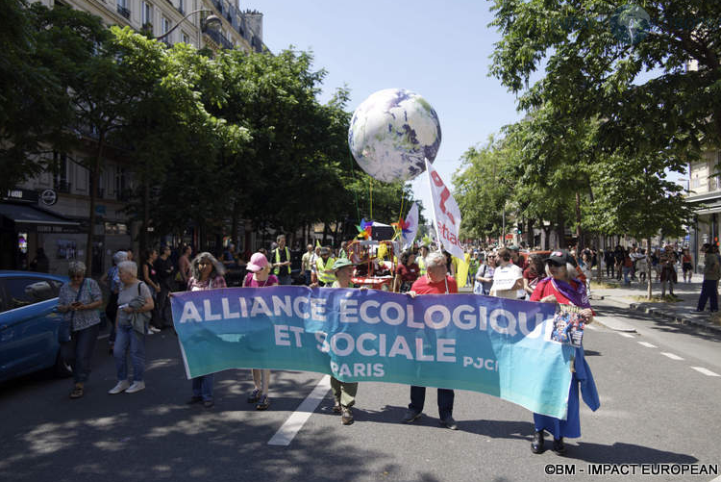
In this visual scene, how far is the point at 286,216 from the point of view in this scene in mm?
28973

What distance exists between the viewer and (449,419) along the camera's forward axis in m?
5.37

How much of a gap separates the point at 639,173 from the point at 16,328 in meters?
17.1

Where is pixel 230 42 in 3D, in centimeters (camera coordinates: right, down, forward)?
(-1096, -1666, 4732)

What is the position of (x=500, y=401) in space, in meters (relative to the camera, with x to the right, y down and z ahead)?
(1.57, 1.80, 6.38)

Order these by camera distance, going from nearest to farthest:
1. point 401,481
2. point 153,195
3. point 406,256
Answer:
point 401,481 → point 406,256 → point 153,195

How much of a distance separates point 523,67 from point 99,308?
11025 millimetres

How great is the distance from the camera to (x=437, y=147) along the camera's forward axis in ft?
35.0

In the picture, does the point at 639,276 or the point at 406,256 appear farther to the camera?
the point at 639,276

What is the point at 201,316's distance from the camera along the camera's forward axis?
6.01 m

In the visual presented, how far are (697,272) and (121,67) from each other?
3475 centimetres

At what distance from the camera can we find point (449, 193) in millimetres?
6679

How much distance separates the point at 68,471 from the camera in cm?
423

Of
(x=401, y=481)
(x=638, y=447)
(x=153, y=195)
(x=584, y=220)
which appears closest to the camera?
(x=401, y=481)

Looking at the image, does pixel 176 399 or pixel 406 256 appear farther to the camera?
pixel 406 256

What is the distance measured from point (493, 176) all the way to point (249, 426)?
3895cm

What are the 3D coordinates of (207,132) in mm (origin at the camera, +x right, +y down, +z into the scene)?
(-4843, -3430, 17768)

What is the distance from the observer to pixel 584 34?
1283 cm

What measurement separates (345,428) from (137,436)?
1.86m

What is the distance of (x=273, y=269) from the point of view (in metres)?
14.0

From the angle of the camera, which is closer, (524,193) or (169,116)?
(169,116)

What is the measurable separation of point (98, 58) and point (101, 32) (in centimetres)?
206

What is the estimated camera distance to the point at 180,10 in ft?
124
